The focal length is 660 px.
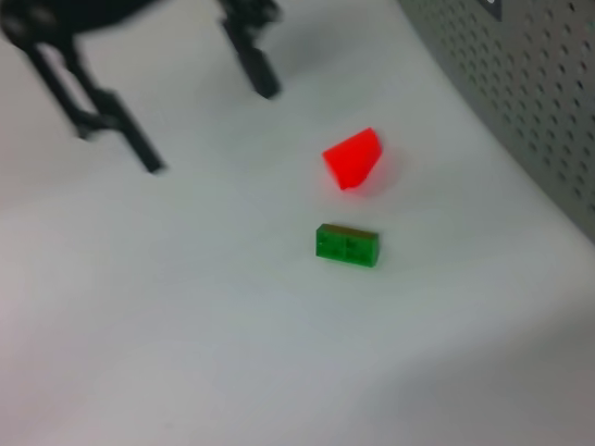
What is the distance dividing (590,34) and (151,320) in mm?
251

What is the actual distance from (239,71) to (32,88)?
0.521ft

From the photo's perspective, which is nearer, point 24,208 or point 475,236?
point 475,236

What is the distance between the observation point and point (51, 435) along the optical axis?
1.112 feet

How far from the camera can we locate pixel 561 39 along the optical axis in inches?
9.57

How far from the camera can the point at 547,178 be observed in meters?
0.317

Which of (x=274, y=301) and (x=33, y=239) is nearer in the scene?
(x=274, y=301)

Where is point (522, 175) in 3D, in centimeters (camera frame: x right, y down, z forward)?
(11.8, -2.5, 34.6)

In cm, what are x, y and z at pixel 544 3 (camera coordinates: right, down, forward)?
(9.0, -8.0, 24.1)

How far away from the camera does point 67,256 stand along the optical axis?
0.394 meters

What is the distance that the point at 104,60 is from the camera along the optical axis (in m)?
0.476

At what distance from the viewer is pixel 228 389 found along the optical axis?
12.88 inches

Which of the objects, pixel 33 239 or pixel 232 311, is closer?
pixel 232 311

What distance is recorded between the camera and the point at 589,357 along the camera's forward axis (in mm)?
293

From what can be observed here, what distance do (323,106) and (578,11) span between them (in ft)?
0.646

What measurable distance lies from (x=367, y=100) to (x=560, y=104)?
0.482ft

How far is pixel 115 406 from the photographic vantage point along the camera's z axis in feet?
1.109
